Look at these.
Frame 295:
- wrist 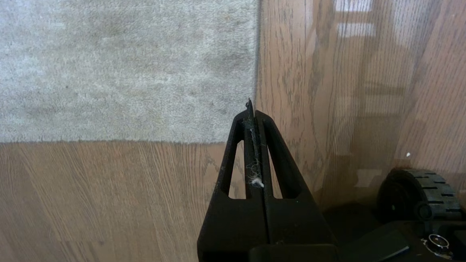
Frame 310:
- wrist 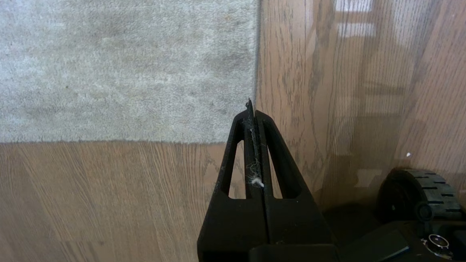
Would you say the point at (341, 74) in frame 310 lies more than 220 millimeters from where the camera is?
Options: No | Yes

Yes

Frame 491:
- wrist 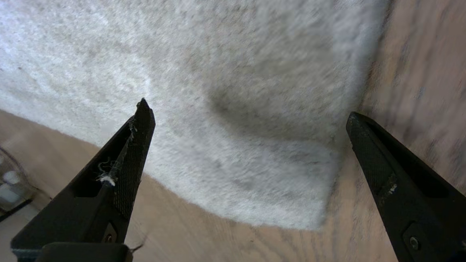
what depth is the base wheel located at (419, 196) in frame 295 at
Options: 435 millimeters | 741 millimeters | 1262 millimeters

435 millimeters

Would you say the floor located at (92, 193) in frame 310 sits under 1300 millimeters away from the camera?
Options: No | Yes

Yes

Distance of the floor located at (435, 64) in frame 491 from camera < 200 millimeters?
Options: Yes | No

Yes

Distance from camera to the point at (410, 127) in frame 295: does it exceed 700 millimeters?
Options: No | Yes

No

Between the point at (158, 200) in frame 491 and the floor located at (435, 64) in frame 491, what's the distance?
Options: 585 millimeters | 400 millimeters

400 millimeters

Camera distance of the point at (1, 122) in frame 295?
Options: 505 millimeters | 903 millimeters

505 millimeters

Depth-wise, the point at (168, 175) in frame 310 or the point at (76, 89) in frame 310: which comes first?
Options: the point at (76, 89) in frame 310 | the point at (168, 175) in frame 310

the point at (76, 89) in frame 310

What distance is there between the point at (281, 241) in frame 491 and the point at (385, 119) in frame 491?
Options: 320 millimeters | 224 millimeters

224 millimeters

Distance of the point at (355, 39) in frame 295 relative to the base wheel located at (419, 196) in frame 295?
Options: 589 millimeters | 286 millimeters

286 millimeters

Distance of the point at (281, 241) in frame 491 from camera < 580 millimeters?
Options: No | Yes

Yes

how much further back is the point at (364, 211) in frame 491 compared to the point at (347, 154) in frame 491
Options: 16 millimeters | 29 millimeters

29 millimeters

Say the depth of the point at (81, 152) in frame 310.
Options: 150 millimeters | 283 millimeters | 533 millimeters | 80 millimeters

533 millimeters

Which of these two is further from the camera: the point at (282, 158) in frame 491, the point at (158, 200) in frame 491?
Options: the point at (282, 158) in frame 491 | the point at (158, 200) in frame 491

the point at (158, 200) in frame 491

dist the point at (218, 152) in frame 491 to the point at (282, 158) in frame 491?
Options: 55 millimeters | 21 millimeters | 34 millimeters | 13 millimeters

55 millimeters

